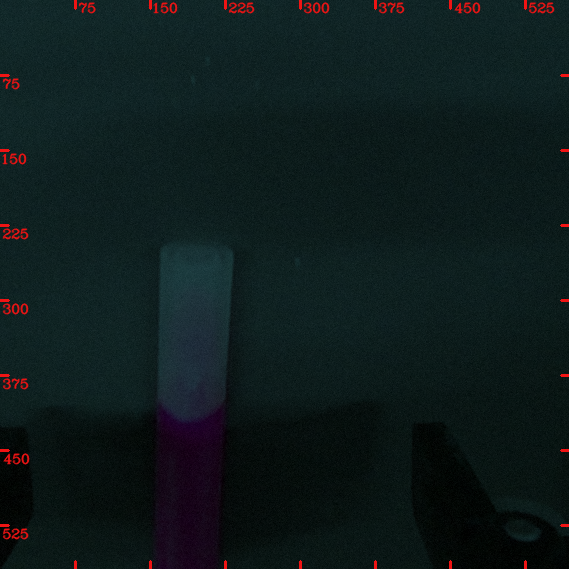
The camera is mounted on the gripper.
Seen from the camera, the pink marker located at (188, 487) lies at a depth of sixteen centimetres.
